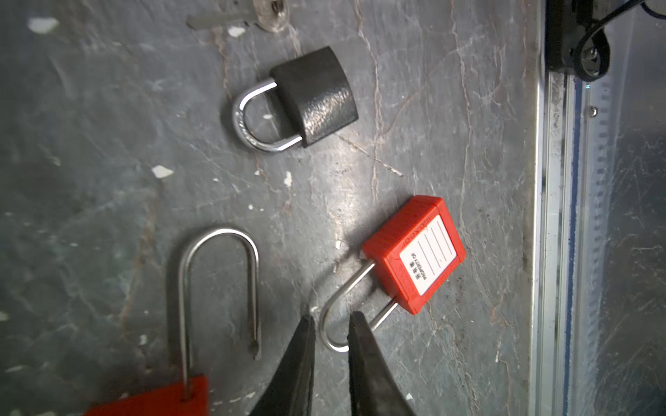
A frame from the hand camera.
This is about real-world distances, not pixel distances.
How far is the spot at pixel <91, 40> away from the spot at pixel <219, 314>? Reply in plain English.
Roughly 0.102 m.
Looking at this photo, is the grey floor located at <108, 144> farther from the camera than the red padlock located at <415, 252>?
Nope.
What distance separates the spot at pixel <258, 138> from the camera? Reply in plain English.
Maybe 0.099 m.
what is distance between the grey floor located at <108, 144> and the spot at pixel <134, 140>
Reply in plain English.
They're about 0.008 m apart.
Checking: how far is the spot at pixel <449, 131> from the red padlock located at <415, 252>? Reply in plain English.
approx 0.078 m
